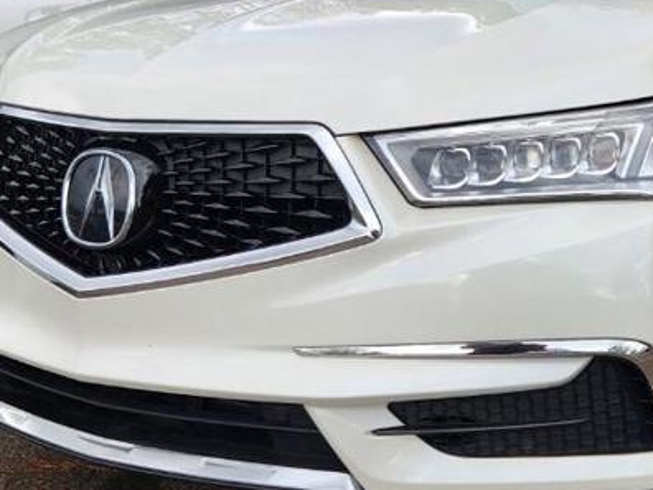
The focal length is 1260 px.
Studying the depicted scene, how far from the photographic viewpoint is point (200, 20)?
2.81 meters

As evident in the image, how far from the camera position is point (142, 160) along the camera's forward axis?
2326 mm

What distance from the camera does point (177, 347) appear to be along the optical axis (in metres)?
2.31

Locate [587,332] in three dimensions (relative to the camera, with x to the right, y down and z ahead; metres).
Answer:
(0.44, 0.15, 2.09)

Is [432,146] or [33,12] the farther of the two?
[33,12]

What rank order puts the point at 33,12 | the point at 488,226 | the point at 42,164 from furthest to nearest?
the point at 33,12 → the point at 42,164 → the point at 488,226

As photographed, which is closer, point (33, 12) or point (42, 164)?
point (42, 164)

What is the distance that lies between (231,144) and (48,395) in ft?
2.27

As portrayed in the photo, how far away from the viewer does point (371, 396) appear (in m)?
2.16

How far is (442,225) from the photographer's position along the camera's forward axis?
83.7 inches

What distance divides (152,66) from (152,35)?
0.27 m

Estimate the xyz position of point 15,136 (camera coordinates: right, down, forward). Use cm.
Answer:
(-62, -22, 261)

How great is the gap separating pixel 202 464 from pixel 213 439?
5 cm

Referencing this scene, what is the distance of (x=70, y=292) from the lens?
2.42m

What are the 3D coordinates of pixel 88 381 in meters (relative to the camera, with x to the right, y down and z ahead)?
(-0.44, 0.25, 2.42)

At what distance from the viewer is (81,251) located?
242 cm

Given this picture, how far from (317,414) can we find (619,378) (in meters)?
0.52

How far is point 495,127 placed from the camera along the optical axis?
214cm

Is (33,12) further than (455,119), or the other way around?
(33,12)

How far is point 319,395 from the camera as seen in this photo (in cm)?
218

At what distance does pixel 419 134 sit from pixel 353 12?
69 cm

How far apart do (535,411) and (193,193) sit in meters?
0.72

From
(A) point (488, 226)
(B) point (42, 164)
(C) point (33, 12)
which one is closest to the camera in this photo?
(A) point (488, 226)
